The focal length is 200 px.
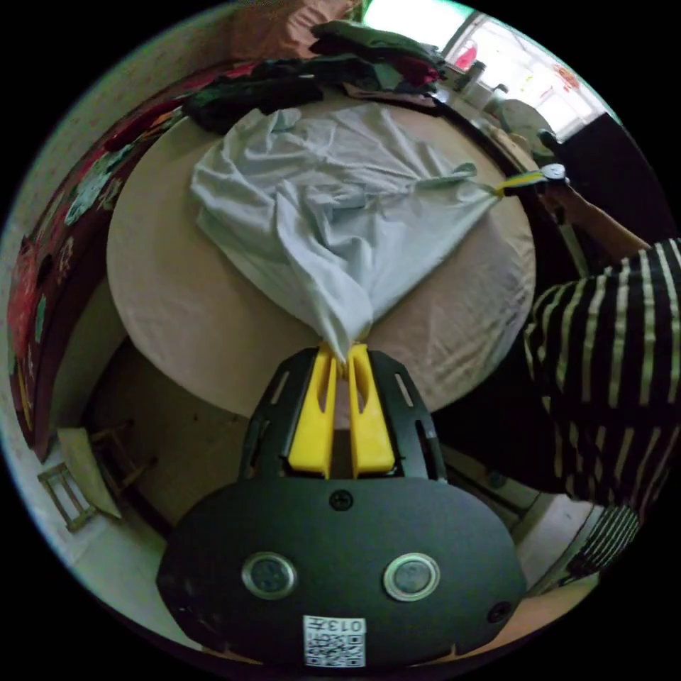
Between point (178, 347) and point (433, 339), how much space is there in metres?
0.332

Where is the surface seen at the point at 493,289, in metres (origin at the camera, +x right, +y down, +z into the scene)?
(0.266, -0.098, 0.288)

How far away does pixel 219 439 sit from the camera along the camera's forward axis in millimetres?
831

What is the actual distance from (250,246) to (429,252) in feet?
0.781

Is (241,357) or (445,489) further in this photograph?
(241,357)

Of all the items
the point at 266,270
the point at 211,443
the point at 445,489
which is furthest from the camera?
the point at 211,443

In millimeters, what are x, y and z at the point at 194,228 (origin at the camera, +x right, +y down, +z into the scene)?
(-209, -163, 204)

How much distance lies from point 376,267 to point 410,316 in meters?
0.077

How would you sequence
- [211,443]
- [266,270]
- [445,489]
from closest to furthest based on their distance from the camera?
[445,489], [266,270], [211,443]

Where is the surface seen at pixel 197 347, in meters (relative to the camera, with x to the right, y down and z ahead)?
(-0.174, 0.002, 0.201)

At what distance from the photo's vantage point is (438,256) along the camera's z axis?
0.252 m

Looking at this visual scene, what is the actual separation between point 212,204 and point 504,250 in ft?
1.706

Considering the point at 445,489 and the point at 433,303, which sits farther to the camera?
the point at 433,303

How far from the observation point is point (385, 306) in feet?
0.775

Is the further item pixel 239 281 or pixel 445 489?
pixel 239 281

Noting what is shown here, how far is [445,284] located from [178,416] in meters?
1.235

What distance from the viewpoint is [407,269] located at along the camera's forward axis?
0.241m

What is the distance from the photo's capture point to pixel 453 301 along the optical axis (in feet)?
0.864

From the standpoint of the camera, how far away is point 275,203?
0.209 m

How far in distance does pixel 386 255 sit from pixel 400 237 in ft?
0.136

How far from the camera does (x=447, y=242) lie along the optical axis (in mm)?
258

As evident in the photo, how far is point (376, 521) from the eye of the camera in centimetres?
4.0

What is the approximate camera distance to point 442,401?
0.841ft
